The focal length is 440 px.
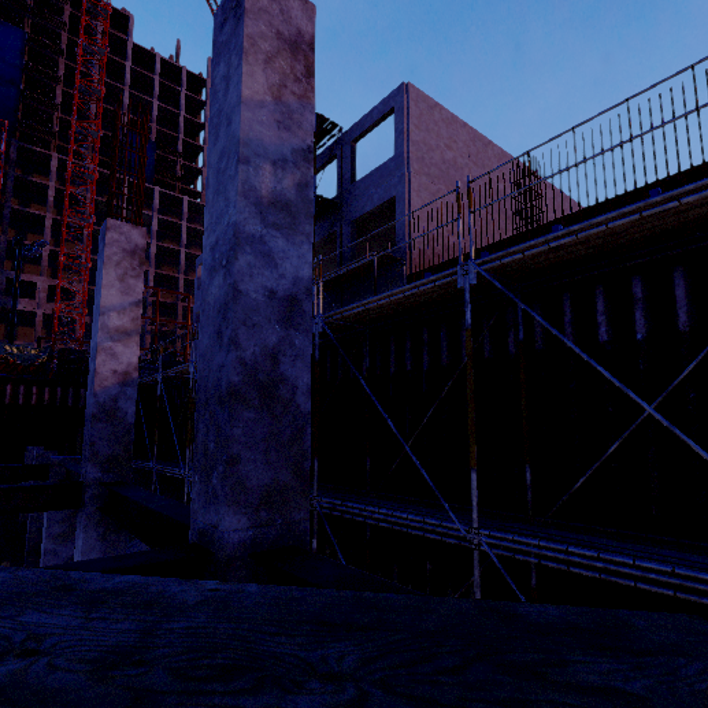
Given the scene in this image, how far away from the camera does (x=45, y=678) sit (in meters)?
1.23

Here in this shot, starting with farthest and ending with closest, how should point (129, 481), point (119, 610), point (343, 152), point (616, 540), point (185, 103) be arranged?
point (185, 103)
point (343, 152)
point (129, 481)
point (616, 540)
point (119, 610)

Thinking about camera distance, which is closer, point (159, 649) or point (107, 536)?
point (159, 649)

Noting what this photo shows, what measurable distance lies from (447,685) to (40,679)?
1.18 metres

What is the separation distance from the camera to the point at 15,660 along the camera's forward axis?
4.37 feet

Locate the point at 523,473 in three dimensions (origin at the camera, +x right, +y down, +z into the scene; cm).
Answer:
(288, 203, 737)

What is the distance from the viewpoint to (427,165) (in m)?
18.8

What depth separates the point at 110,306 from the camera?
6.92 m

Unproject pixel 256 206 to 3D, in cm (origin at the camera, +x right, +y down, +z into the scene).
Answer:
(-67, -101, 305)

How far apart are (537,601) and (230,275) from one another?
6.96 meters

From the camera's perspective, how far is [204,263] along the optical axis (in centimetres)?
333

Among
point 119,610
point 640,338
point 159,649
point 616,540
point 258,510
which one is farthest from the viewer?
point 640,338

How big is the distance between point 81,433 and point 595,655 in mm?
25730

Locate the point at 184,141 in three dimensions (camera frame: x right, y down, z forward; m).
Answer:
(-27.21, -33.82, 71.68)

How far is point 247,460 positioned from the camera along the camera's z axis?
8.96 feet

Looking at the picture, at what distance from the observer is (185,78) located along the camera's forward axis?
72382mm

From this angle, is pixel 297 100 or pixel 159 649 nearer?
pixel 159 649

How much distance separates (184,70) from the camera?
238 ft

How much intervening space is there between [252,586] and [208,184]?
2862 millimetres

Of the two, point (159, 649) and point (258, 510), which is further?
point (258, 510)

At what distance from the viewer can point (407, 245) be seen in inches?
690

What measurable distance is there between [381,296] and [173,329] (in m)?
59.3

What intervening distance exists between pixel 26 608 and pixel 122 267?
20.9 ft
